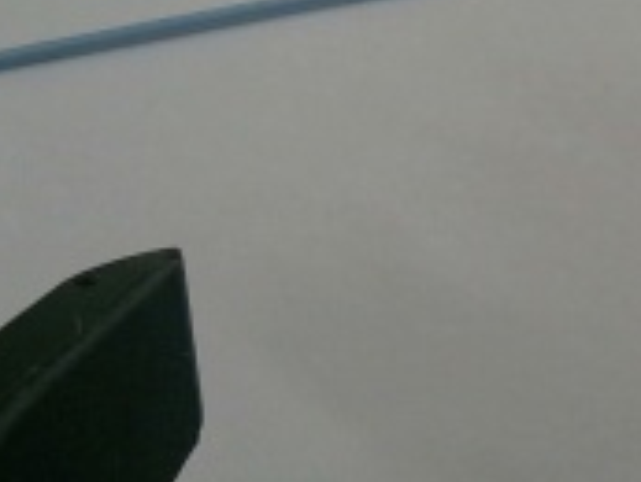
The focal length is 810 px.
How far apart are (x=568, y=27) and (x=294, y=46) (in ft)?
0.28

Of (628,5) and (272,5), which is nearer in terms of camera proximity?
(628,5)

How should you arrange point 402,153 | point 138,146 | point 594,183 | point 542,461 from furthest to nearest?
point 138,146, point 402,153, point 594,183, point 542,461

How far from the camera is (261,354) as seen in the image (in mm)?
208

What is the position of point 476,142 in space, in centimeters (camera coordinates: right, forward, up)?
(4.4, 22.4, 2.8)

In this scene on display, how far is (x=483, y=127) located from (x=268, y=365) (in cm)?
8.8

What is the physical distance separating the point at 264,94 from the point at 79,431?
0.609ft

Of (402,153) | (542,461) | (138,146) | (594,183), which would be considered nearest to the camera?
(542,461)

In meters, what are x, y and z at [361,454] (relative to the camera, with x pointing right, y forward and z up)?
(0.010, 0.189, -0.049)

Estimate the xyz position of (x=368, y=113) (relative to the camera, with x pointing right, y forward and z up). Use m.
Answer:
(0.015, 0.239, 0.037)

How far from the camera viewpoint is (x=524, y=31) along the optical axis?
240 mm

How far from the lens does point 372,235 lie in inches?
8.56

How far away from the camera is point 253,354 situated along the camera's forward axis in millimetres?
209

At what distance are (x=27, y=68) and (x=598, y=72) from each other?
0.588 feet

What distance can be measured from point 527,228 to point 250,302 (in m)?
0.07

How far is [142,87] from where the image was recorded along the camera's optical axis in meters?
0.27

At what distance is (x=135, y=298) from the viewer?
8.6 cm

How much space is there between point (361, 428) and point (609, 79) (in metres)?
0.12

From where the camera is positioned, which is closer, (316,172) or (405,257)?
(405,257)

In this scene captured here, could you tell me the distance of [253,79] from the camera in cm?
25.6

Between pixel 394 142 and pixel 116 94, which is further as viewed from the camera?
pixel 116 94

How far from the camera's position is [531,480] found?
0.17m

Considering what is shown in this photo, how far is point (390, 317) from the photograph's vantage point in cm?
20.4
